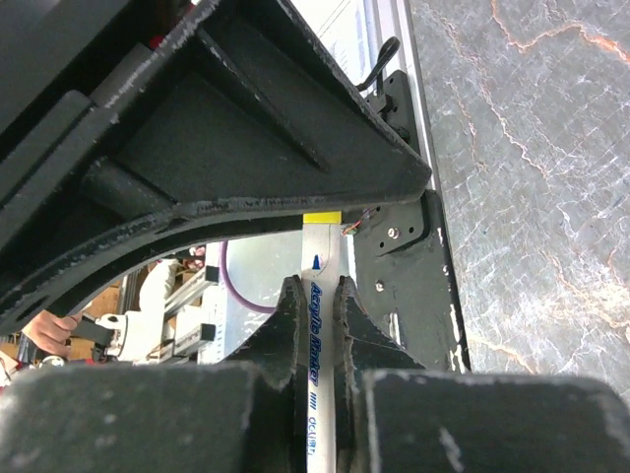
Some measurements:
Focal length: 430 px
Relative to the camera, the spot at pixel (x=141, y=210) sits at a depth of 9.5 cm.
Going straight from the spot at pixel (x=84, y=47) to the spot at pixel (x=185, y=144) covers 2.9 cm.
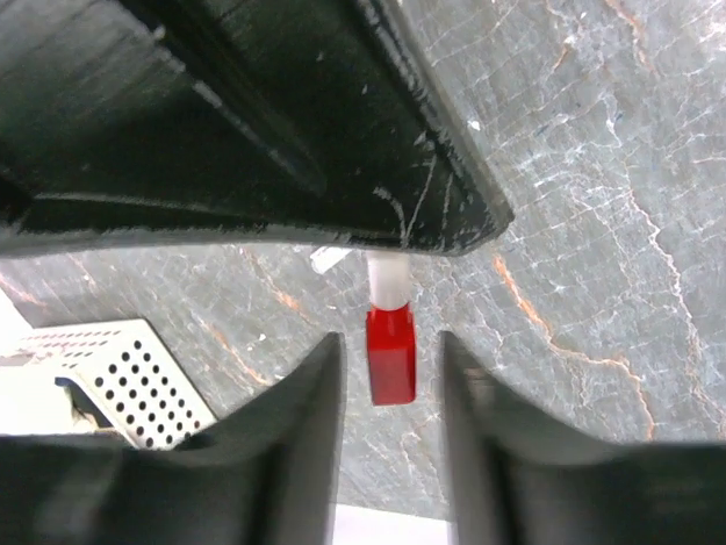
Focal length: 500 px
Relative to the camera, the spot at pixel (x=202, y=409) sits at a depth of 51.7 cm.
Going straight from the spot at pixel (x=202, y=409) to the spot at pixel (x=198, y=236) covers 47.8 cm.
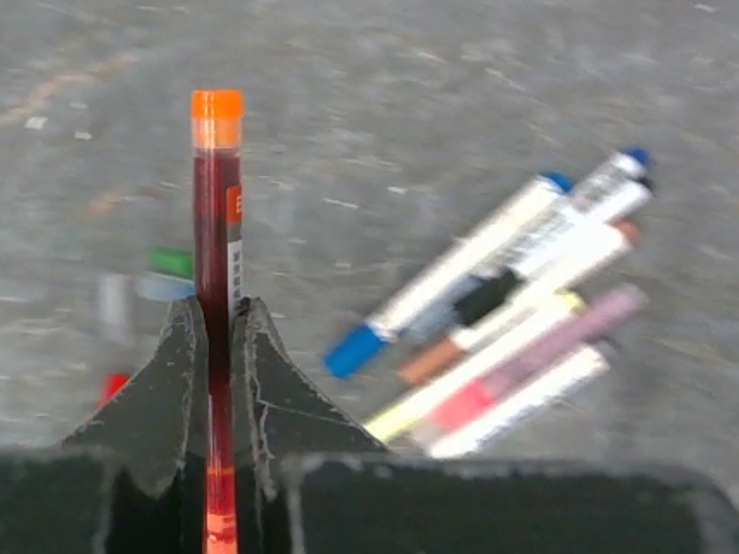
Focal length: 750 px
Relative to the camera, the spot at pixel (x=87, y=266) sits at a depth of 45.0 cm.
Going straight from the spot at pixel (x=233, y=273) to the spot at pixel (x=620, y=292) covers 25.3 cm.
